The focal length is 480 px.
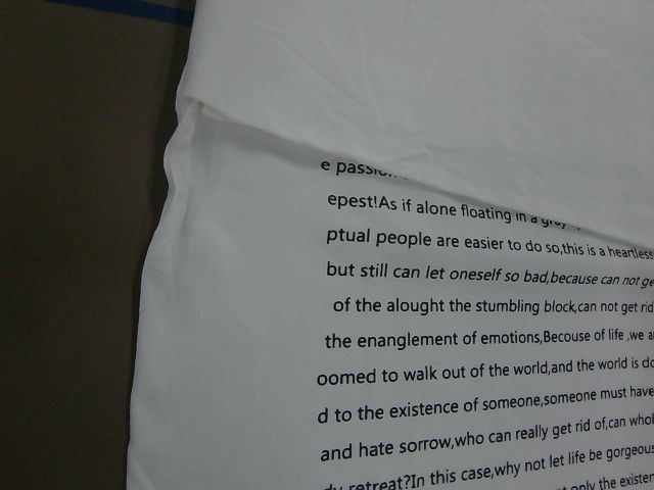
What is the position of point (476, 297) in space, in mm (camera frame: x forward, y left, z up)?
(329, -103, -34)

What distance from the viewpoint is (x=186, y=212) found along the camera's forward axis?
266 mm

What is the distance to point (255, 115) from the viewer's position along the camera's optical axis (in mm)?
286

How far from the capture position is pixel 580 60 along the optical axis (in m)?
0.383

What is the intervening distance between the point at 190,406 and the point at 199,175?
12.9 cm

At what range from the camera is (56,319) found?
0.802ft

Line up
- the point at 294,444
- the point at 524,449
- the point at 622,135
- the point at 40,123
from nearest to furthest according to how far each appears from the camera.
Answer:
1. the point at 40,123
2. the point at 294,444
3. the point at 524,449
4. the point at 622,135

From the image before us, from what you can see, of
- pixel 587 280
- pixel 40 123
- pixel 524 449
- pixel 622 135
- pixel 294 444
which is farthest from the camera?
pixel 622 135

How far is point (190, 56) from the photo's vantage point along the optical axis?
275 millimetres

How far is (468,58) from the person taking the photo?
346 mm

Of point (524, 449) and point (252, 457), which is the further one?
point (524, 449)

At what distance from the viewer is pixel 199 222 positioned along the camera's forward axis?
0.882ft

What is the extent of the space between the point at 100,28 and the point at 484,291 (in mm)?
289

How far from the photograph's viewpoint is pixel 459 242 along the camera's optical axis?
32.5 centimetres

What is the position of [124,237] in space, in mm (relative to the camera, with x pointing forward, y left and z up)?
(259, 111, 6)

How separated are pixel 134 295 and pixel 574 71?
1.202 ft

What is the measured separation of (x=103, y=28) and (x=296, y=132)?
121mm

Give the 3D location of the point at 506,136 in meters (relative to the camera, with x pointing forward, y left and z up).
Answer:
(0.350, -0.132, 0.082)

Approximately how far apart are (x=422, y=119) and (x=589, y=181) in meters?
0.152

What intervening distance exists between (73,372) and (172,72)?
0.570 feet

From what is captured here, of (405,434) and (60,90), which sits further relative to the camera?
(405,434)

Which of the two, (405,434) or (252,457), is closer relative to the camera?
(252,457)

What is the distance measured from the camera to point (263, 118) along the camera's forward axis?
28.7 centimetres
